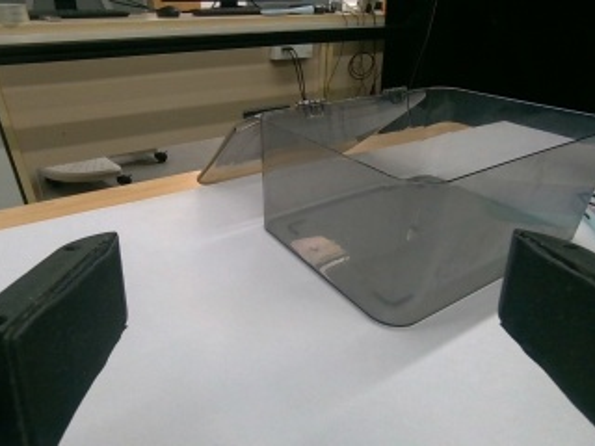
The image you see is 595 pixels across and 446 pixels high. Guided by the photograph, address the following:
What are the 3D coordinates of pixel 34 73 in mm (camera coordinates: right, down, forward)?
(-759, -433, 1096)

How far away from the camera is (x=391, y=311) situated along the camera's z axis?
24.4 cm

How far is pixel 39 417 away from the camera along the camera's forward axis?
0.058 meters

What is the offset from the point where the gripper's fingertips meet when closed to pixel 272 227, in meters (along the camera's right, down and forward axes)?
(-0.023, -0.003, 0.222)

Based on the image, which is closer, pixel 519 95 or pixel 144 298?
pixel 144 298

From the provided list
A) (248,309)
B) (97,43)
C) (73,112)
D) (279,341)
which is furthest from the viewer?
(73,112)

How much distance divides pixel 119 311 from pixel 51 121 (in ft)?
4.424

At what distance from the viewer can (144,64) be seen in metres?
1.246

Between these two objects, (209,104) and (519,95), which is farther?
(209,104)

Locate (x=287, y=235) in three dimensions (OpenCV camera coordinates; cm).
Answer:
(-0.9, 1.0, 31.8)

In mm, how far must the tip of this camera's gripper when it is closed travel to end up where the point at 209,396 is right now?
129

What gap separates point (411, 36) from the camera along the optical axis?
135.8 cm

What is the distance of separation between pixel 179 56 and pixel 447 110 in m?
1.112

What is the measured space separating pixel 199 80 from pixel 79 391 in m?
1.435

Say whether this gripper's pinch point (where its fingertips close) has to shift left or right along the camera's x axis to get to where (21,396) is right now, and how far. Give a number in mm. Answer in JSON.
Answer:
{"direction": "left", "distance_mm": 41}

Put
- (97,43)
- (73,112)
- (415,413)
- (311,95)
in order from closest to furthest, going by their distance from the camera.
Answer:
(415,413)
(97,43)
(73,112)
(311,95)

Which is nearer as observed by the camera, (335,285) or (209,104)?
(335,285)

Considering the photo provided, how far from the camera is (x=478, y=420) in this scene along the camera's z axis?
198mm

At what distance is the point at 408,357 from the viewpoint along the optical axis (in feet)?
0.759

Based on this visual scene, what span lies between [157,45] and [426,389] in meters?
1.024

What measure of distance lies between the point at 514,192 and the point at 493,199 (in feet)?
0.066

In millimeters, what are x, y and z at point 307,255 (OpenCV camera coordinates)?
(7, 24, 298)

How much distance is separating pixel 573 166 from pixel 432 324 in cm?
14.6

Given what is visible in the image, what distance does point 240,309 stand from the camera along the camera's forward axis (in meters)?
0.259

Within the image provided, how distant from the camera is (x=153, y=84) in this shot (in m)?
1.292

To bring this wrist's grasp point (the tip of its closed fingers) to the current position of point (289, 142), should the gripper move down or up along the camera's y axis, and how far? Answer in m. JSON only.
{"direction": "up", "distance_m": 0.062}

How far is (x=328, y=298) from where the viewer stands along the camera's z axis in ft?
0.896
